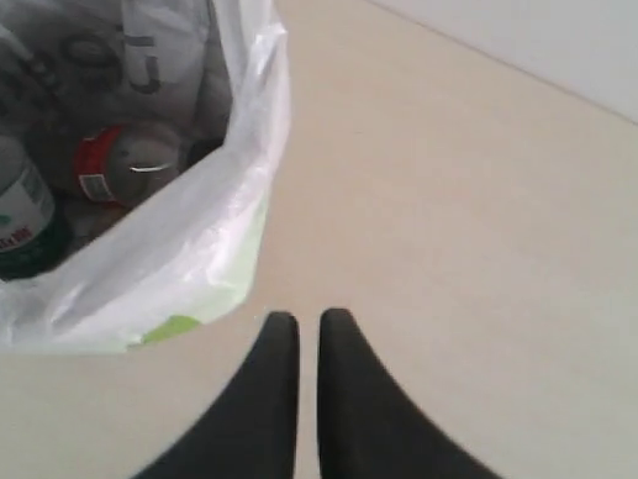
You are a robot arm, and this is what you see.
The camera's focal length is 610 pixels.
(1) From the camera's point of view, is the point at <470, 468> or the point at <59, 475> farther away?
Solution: point at <59, 475>
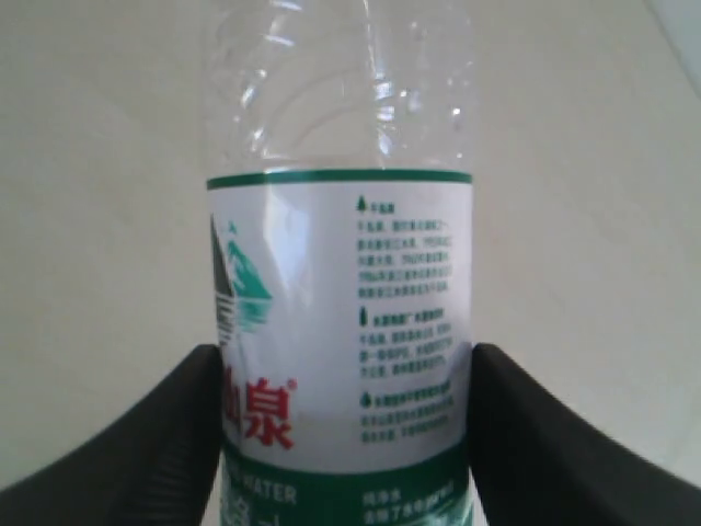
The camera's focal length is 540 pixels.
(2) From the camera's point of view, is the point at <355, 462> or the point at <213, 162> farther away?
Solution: point at <213, 162>
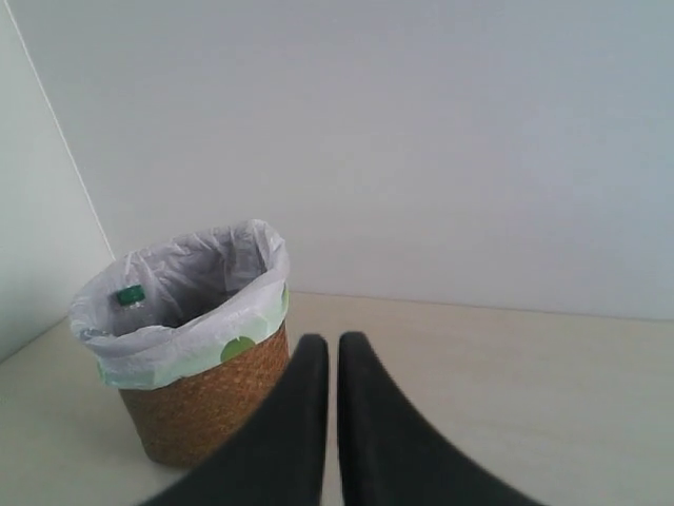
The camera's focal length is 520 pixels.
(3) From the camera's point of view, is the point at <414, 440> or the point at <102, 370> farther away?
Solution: point at <102, 370>
